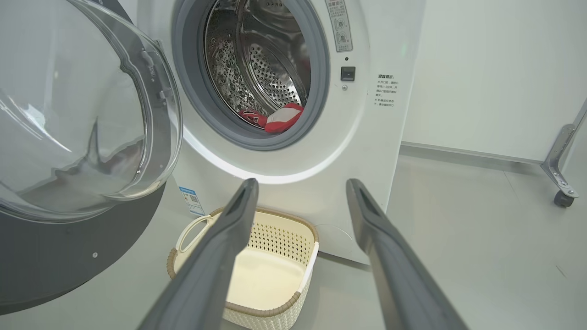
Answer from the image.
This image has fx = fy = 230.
Operator: Please estimate how far the spot at pixel column 526, row 90 lies from the basket @ column 274, row 239.
[1] 95.9 centimetres
[2] 190.5 centimetres
Robot: [1] 95.9 centimetres
Operator: Please estimate how far the spot at pixel column 305, row 141 lies from the spot at pixel column 450, row 107.
[1] 40.2 centimetres
[2] 22.4 centimetres
[3] 129.3 centimetres
[4] 72.1 centimetres
Robot: [4] 72.1 centimetres
Operator: Please estimate how far the spot at pixel column 455, row 298 lies from the spot at pixel column 354, row 69.
[1] 54.2 centimetres
[2] 117.7 centimetres
Robot: [1] 54.2 centimetres
